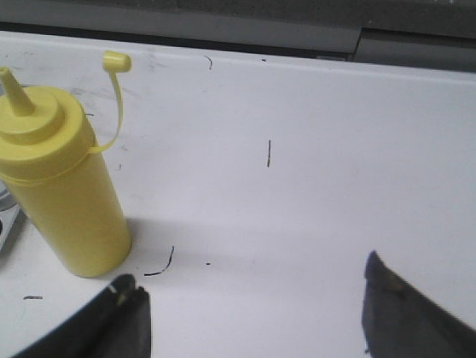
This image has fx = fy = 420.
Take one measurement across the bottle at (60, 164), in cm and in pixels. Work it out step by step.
Actual span ≈ 6.1 cm
Edge pixels: (16, 198), (94, 139)
Span in the image = √((94 - 16)² + (198 - 139)²) = 98 px
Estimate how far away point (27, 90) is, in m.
0.24
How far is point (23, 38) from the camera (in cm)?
53.7
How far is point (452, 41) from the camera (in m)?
0.51
